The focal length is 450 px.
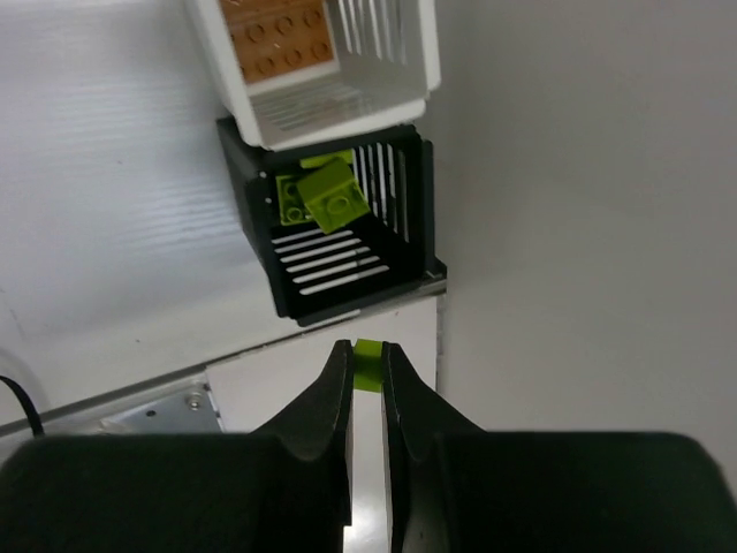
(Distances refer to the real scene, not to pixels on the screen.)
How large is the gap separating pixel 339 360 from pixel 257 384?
256mm

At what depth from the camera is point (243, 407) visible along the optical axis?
361mm

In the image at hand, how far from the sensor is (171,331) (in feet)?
1.009

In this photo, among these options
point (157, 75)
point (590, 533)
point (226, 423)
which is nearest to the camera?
point (590, 533)

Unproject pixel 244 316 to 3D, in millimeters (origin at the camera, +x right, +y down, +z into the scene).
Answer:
(-95, 25, 327)

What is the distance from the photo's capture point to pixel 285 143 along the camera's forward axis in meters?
0.177

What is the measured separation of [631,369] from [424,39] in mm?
191

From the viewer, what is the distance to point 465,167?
317 mm

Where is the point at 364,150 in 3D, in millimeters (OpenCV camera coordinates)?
(-7, -76, 261)

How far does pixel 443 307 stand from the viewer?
40.7cm

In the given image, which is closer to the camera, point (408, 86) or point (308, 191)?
point (408, 86)

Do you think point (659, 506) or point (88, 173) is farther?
point (88, 173)

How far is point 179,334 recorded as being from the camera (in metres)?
0.311

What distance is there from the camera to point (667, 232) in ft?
0.640

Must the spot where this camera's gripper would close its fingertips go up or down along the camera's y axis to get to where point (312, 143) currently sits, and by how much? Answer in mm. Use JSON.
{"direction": "up", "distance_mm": 77}

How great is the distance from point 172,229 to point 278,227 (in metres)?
0.064

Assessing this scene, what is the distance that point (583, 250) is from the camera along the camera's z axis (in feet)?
0.793

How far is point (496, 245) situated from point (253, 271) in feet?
0.552

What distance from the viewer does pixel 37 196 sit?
0.781 feet

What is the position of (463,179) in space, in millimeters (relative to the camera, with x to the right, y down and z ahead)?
(62, -74, 324)

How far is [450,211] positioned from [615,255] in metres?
0.147

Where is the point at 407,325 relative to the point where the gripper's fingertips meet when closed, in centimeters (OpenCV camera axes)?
(2.9, 1.6, 24.8)

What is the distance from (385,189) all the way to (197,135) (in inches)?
4.41

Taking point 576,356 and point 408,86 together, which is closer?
point 408,86

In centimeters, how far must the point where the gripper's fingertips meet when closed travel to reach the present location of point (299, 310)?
8.2

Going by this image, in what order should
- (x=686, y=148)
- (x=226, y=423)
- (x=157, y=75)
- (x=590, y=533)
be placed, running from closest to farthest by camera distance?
(x=590, y=533)
(x=686, y=148)
(x=157, y=75)
(x=226, y=423)

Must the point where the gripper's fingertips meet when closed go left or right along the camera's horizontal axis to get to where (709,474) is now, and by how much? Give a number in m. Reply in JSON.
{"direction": "right", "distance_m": 0.027}
